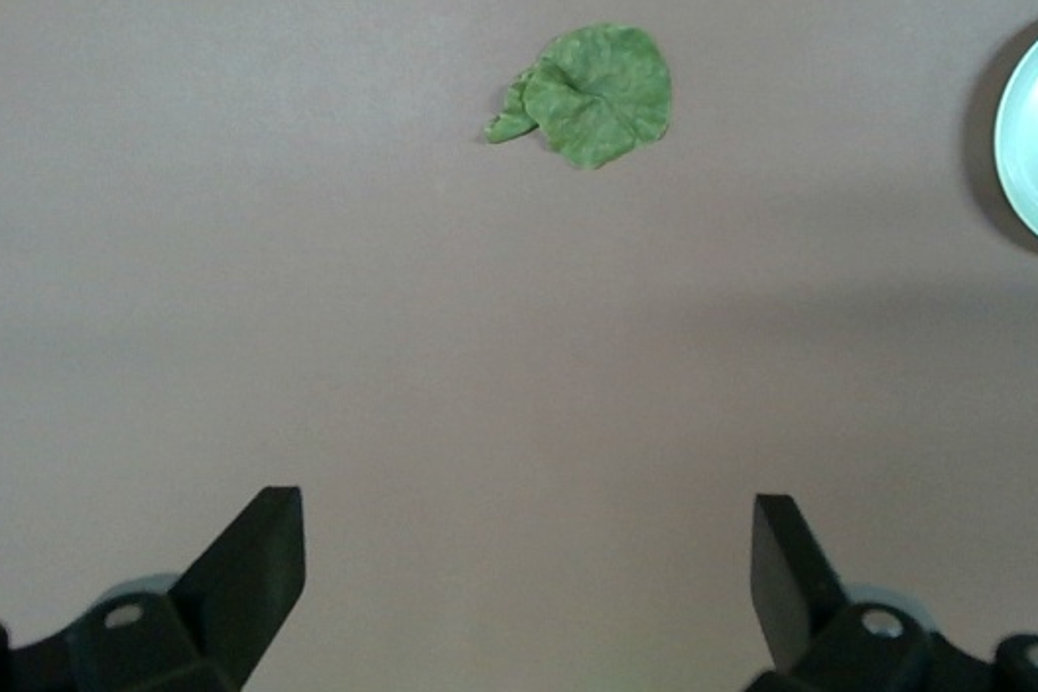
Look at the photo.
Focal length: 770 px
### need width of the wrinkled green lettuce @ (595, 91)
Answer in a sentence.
The wrinkled green lettuce @ (595, 91) is approximately 118 mm in width.

